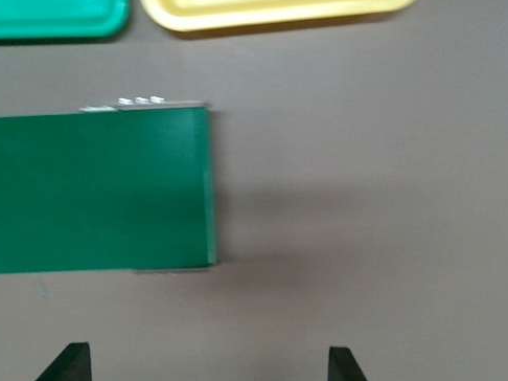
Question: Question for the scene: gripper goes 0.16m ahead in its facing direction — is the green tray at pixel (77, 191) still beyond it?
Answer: Yes.

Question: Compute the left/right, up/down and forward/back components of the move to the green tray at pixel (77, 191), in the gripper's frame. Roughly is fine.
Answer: Left: 14cm; up: 5cm; forward: 22cm.

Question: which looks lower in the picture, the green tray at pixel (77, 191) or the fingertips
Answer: The fingertips.

